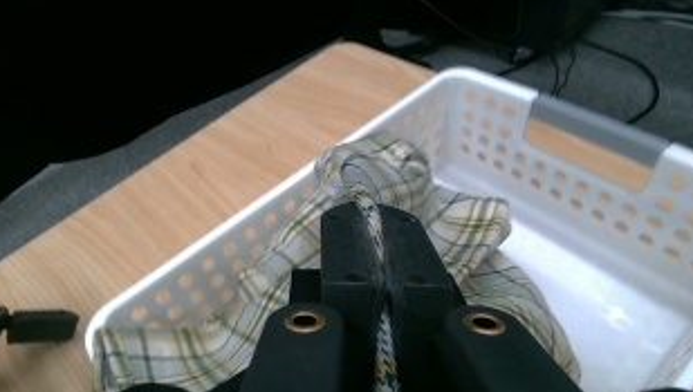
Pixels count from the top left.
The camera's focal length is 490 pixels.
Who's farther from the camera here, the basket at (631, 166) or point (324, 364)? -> The basket at (631, 166).
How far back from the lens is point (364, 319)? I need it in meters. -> 0.078 m, roughly.
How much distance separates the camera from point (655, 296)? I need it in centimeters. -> The camera is 29.8 cm from point (655, 296).
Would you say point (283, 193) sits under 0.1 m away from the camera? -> no
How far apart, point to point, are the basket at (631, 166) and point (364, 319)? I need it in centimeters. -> Roughly 28.7 cm in a straight line.
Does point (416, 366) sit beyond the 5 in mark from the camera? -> no
